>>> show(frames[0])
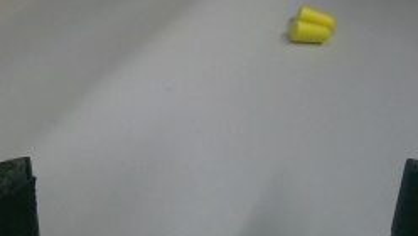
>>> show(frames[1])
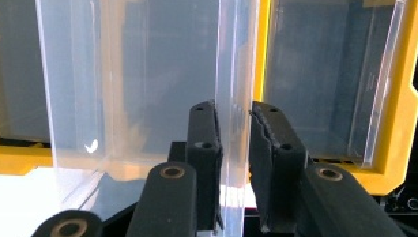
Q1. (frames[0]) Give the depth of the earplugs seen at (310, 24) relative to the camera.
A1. 23.3 cm

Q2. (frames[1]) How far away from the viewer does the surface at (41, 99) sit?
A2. 20.7 cm

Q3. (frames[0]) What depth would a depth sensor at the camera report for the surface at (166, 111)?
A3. 17.8 cm

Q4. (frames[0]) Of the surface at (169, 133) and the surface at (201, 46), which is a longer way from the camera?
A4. the surface at (201, 46)

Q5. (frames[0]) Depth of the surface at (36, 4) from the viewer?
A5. 21.8 cm

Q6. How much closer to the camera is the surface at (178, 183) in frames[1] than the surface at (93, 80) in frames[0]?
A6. 11.7 cm

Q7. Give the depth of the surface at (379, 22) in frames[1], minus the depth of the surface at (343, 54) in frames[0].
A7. -5.4 cm

